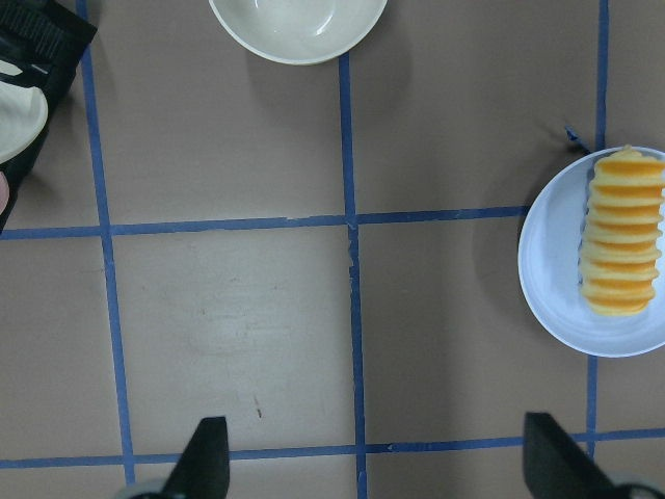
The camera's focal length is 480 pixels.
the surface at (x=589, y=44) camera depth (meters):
0.450
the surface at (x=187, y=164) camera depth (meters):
0.460
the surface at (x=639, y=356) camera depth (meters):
0.494
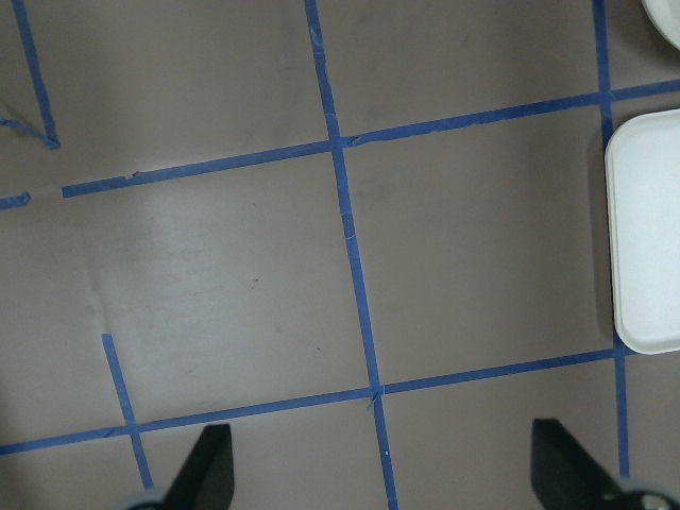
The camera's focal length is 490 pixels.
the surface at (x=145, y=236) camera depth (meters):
0.452
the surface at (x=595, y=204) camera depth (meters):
0.448
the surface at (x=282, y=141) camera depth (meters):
0.437
